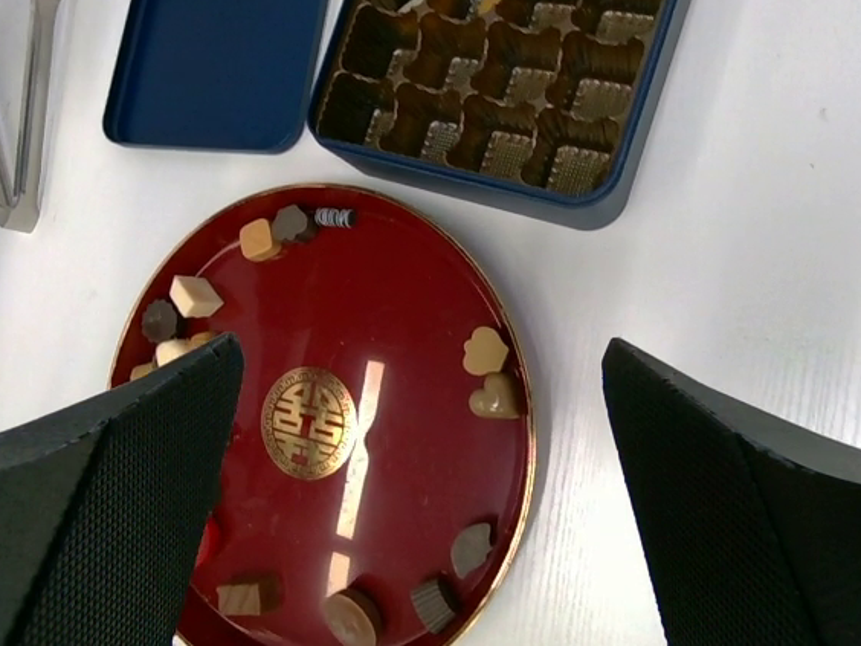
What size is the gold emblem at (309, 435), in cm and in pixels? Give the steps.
Physical span ≈ 7.1 cm
Opposite edges: (309, 367), (309, 480)
Span in the image = 480 - 367 = 113 px
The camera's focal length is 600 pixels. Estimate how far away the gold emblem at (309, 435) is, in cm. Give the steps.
Depth = focal length × physical span / span in the image = 600 × 7.1 / 113 = 37.7 cm
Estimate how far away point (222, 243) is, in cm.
42.1
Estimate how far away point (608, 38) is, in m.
0.347
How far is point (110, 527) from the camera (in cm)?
8.9
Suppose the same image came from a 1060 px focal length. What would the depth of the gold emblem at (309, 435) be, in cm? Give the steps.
Depth = focal length × physical span / span in the image = 1060 × 7.1 / 113 = 66.6 cm
